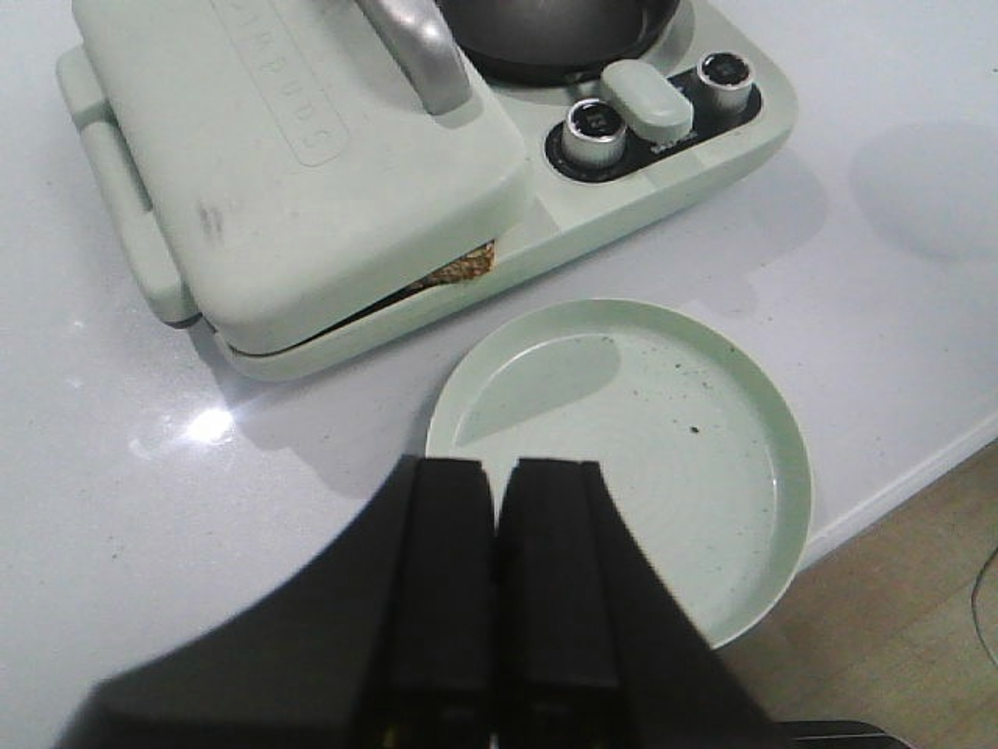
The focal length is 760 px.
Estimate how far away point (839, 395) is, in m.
0.409
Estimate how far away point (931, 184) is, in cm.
48.2
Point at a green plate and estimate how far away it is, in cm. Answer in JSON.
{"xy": [618, 383], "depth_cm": 40.6}
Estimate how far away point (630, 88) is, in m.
0.390
